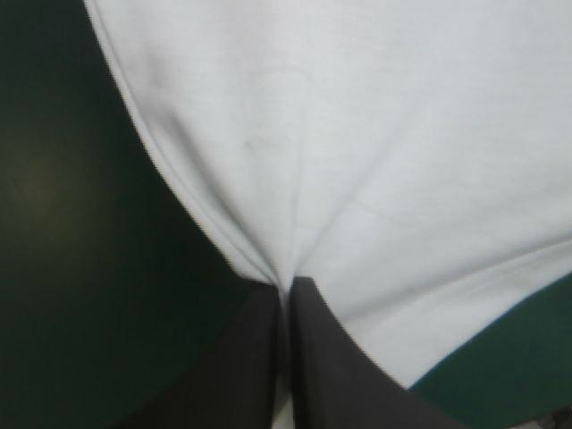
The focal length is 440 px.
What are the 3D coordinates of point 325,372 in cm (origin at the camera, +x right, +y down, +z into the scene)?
(0.7, 3.0, 7.3)

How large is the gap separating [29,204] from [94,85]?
5.7 cm

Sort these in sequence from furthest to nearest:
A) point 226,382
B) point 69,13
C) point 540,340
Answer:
point 540,340 → point 69,13 → point 226,382

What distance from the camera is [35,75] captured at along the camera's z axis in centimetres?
17.6

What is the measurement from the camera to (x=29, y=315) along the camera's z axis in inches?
7.68

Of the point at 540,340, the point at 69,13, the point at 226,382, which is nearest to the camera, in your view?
the point at 226,382

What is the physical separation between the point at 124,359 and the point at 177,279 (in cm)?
4.6

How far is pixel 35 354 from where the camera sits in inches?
7.86

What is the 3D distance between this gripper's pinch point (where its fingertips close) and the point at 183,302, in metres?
0.098

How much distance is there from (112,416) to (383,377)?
18.5cm

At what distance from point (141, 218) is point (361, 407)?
0.150 metres

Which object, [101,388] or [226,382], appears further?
[101,388]

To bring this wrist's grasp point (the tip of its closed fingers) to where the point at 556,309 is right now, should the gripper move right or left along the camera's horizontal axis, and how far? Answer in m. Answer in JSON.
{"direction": "right", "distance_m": 0.137}

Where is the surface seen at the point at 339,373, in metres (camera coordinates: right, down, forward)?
(0.009, 0.030, 0.073)

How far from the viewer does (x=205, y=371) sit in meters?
0.074

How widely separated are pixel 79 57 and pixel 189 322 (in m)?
0.123

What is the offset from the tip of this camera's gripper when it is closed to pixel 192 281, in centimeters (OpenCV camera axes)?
(-4.2, 0.9, 8.2)

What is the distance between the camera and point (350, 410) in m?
0.062

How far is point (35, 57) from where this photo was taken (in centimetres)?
17.4

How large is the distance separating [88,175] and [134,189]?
1.9 cm

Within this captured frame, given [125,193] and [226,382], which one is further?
[125,193]

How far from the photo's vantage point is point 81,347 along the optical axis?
20.2 cm

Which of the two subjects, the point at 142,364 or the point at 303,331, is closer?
the point at 303,331

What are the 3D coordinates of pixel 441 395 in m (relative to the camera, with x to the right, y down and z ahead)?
(0.082, 0.104, 0.228)

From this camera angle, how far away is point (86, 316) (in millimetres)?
199

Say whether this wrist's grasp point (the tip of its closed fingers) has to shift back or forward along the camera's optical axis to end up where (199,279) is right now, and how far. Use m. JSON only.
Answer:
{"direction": "forward", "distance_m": 0.082}

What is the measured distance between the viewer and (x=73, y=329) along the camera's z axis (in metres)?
0.199
